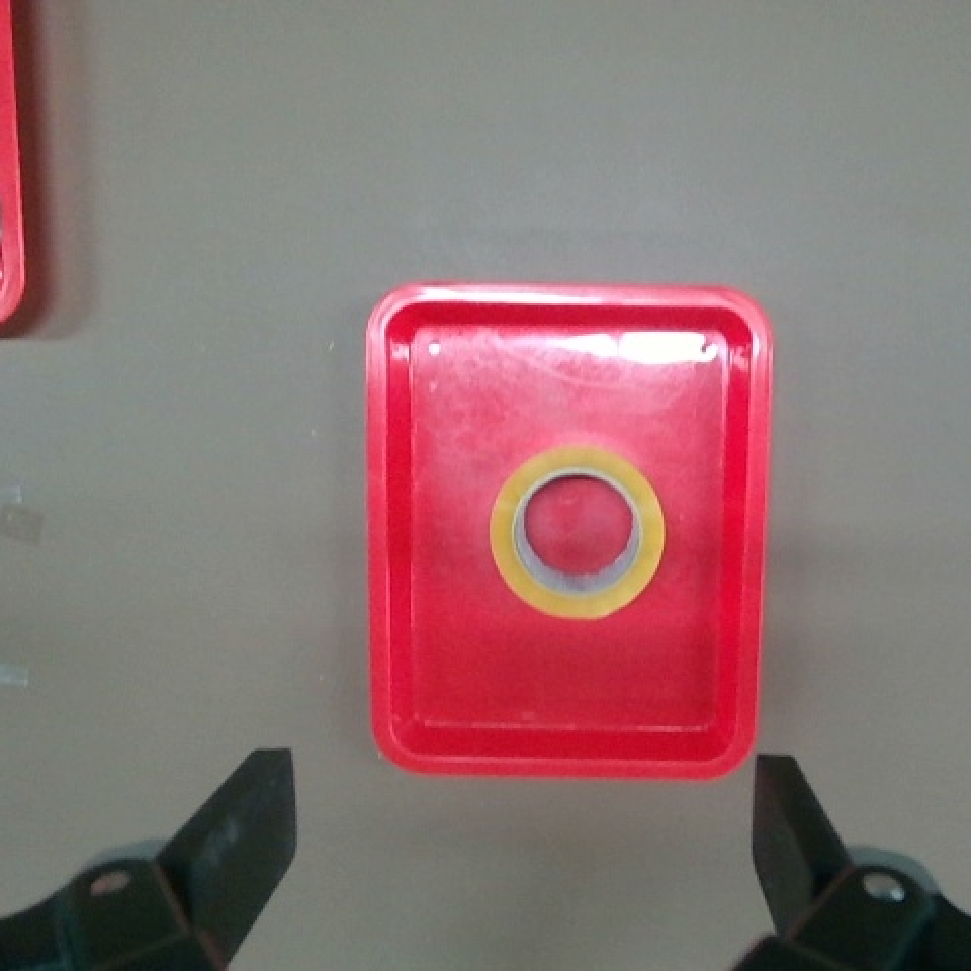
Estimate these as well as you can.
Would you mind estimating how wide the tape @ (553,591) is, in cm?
11.1
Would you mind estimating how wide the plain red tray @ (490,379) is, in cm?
26.2
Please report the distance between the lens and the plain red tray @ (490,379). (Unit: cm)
53.9
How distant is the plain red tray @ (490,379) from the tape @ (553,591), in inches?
6.0
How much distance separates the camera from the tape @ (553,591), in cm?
50.4
